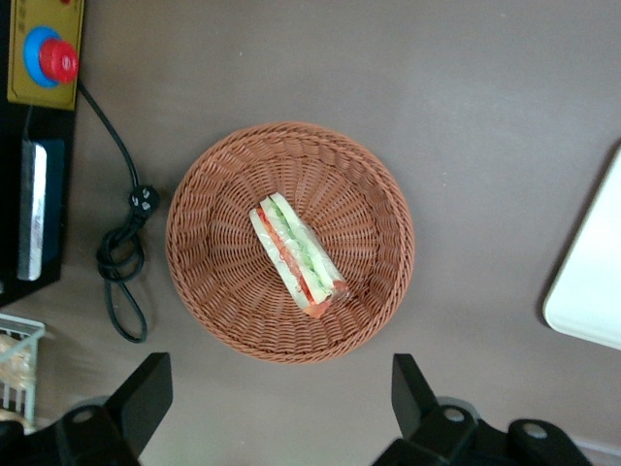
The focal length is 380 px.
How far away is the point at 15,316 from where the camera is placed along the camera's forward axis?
54.2cm

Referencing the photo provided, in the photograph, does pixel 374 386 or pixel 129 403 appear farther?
pixel 374 386

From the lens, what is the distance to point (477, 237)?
0.48m

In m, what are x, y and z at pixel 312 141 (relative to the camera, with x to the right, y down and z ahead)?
(0.000, -0.106, 0.411)

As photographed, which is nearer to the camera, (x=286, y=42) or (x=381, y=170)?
(x=381, y=170)

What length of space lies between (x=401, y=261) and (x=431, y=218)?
0.08m

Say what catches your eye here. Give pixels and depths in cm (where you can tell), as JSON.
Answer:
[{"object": "red stop button", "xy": [53, 59], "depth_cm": 38.3}, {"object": "looped black cable", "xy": [121, 257]}, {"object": "sandwich", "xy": [295, 255], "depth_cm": 40.3}, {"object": "cream tray", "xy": [592, 290], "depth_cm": 48.6}, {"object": "round reddish-brown basket", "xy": [194, 282], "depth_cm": 47.5}]

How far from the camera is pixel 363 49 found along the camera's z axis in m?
0.44

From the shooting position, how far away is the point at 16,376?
0.54m

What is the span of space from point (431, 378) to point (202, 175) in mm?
414

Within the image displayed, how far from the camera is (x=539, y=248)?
0.48m

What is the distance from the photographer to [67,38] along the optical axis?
0.42m

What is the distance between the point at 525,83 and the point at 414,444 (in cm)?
47.2

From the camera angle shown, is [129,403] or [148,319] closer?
[129,403]

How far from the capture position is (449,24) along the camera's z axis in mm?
425

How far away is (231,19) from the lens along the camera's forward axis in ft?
1.43

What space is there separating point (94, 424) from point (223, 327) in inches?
15.24

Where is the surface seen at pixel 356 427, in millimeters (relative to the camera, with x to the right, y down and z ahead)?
(65, 283, 559)
